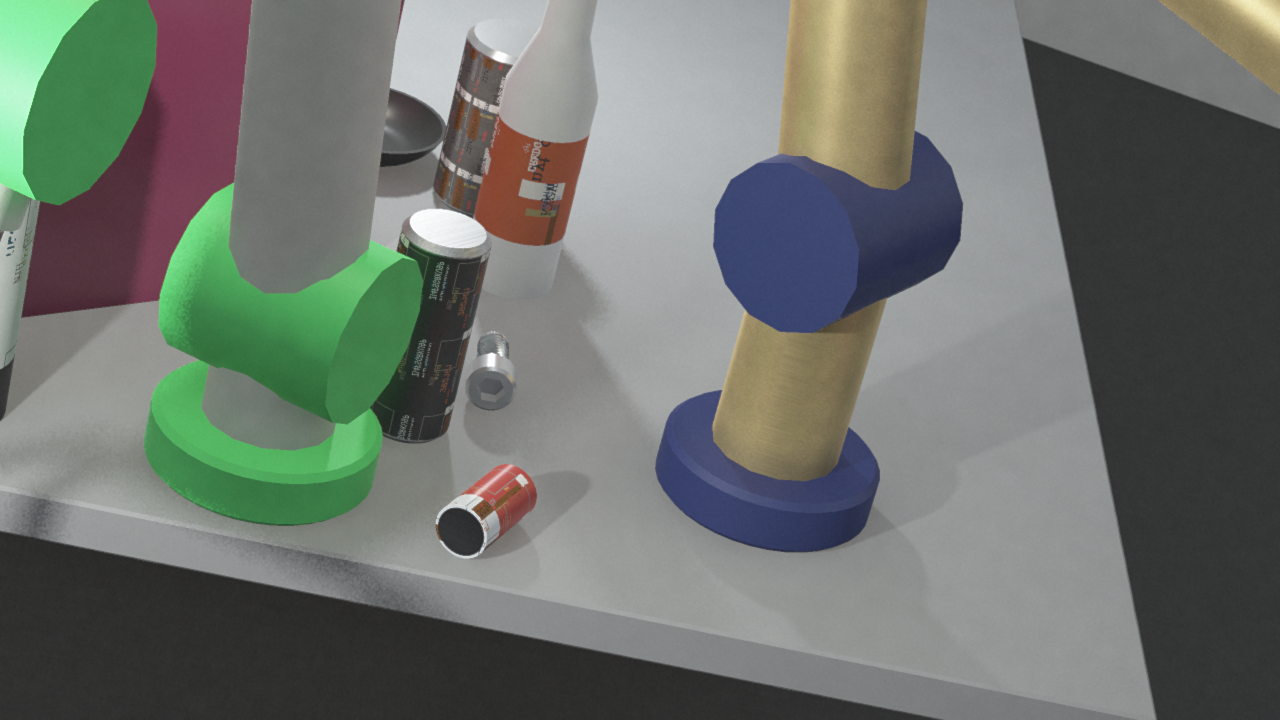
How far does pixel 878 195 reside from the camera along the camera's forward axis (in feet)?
6.38

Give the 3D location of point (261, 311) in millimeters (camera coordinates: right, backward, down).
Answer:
(-206, -1882, -26)

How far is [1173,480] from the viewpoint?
4.10m

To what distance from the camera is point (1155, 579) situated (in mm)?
3894

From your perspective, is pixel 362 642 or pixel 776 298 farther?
pixel 362 642

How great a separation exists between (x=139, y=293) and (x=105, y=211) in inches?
2.75

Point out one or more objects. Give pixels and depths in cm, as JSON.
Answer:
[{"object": "bolt", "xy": [491, 374], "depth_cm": 207.9}]

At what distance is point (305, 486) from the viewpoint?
1.92 m

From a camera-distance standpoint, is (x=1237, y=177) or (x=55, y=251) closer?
(x=55, y=251)

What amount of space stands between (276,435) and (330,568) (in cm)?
8.0

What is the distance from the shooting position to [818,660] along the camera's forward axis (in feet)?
6.40

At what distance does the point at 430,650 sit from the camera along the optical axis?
11.314 feet

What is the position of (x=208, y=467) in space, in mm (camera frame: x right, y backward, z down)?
(-239, -1913, 60)

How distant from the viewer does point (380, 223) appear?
2.27 meters

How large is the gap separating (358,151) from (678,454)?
314 millimetres

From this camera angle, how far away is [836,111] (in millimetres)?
1928

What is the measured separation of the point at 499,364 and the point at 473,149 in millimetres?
244

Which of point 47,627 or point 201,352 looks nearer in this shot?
point 201,352
